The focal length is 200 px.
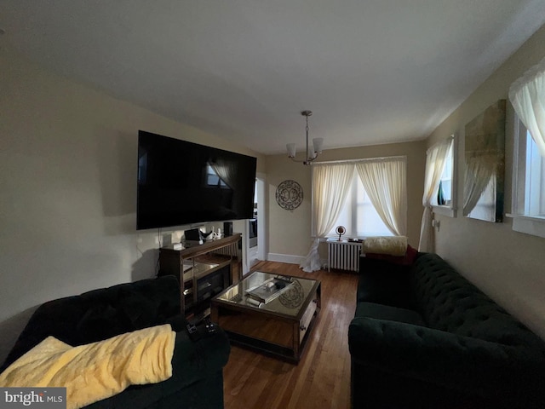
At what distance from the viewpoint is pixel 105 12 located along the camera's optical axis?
1.07 metres

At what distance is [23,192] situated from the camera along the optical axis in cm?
147

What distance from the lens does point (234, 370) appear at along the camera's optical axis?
174 centimetres

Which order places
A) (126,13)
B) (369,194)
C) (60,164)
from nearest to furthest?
(126,13), (60,164), (369,194)

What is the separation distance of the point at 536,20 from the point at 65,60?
9.52ft

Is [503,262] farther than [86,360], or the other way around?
[503,262]

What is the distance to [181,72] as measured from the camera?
159 centimetres

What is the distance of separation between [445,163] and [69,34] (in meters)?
3.58

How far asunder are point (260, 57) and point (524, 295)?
219 centimetres

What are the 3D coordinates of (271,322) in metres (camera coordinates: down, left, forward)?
(1.32, 0.01, 2.29)

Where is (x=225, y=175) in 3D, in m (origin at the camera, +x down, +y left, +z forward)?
(-0.39, 0.64, 2.77)

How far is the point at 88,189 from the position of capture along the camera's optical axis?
1.82 metres

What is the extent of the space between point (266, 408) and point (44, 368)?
1.30 metres

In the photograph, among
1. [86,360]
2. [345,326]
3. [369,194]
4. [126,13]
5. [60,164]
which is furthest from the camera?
[369,194]

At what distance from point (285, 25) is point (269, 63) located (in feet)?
1.10

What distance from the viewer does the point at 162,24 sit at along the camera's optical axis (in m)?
1.14

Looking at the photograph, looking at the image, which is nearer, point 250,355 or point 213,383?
point 213,383

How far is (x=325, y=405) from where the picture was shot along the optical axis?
1437mm

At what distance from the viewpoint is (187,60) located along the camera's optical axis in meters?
1.45

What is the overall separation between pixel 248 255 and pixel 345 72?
134 inches

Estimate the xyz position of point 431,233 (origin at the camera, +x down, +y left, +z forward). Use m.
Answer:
(0.40, -2.23, 2.88)

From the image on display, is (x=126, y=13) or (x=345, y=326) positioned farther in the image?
(x=345, y=326)

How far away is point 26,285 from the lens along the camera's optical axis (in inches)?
58.4
